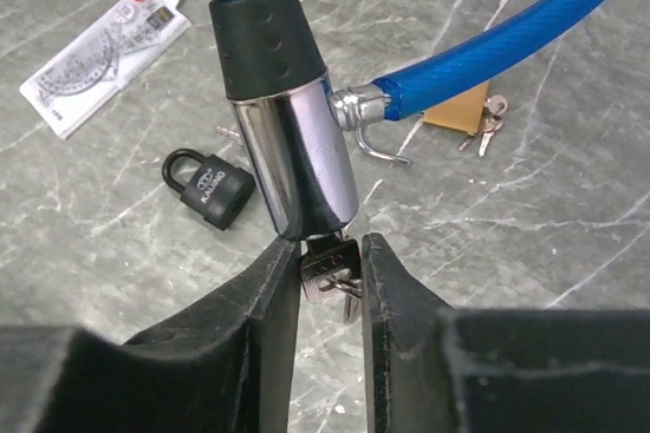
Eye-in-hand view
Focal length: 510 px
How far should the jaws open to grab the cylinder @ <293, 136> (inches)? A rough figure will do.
1
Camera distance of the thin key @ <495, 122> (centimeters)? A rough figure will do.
48
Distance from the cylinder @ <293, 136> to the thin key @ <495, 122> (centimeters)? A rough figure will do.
39
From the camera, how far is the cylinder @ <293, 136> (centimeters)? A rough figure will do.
12
